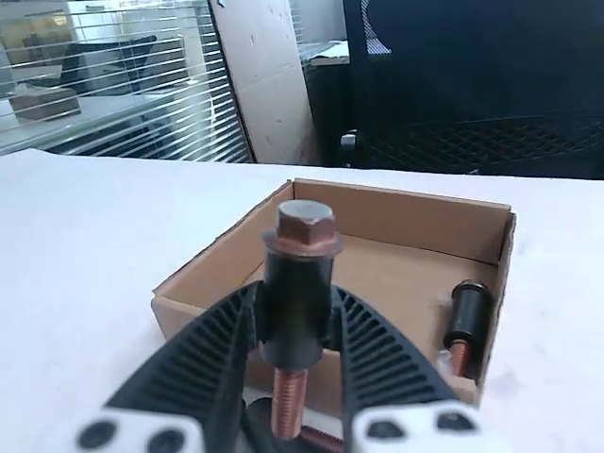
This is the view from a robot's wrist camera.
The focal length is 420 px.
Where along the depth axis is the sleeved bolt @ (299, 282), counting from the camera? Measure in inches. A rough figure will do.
That's 5 in.

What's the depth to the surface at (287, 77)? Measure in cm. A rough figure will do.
About 106 cm from the camera.

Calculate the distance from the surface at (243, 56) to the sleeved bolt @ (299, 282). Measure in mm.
Somewhere around 897 mm.

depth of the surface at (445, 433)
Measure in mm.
It's about 74 mm away.

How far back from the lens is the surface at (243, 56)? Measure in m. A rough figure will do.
It's about 0.91 m away.

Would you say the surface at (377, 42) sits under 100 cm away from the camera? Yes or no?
yes

